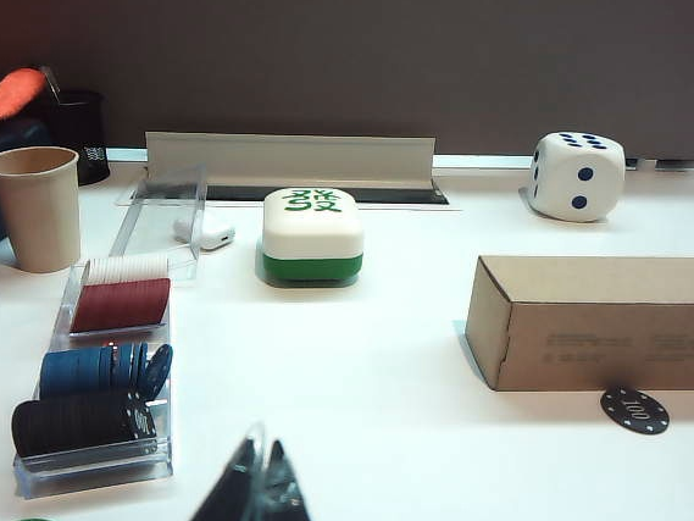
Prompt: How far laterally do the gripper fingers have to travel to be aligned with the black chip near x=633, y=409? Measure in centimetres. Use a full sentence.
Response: The left/right displacement of the black chip near x=633, y=409 relative to the tool tip is 20.6 cm to the right.

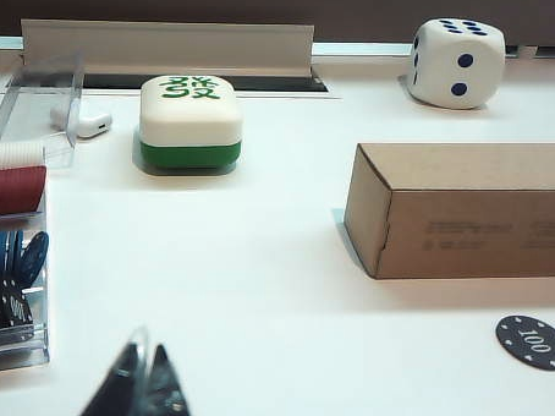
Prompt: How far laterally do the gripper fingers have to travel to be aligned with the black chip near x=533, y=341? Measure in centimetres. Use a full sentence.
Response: The left/right displacement of the black chip near x=533, y=341 relative to the tool tip is 19.6 cm to the right.

